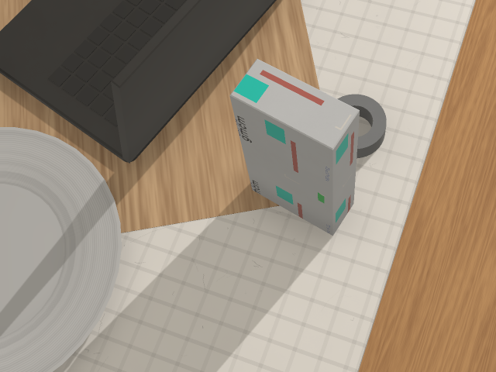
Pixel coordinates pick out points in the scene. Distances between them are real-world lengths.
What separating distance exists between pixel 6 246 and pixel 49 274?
0.051 metres

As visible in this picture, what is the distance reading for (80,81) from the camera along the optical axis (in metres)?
0.741

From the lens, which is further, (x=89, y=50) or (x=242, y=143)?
(x=89, y=50)

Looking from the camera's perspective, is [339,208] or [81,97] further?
[81,97]

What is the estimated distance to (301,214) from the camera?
2.181 ft

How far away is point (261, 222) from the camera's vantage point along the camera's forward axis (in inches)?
26.67

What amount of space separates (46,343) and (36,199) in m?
0.138

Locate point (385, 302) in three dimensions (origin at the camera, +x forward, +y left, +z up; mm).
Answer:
(1312, -235, -200)

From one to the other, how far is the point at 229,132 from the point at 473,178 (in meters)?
0.794

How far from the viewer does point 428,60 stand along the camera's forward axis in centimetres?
72.7

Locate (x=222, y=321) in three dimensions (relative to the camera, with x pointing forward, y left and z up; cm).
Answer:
(64.5, 2.1, -11.4)

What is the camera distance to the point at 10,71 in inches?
29.74

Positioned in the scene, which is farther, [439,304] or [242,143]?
[439,304]

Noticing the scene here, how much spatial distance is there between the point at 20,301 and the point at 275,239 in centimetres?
22.8

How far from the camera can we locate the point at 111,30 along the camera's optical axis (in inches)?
30.00

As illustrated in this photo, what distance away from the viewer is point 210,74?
741mm

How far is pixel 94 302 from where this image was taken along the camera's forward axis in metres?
0.649
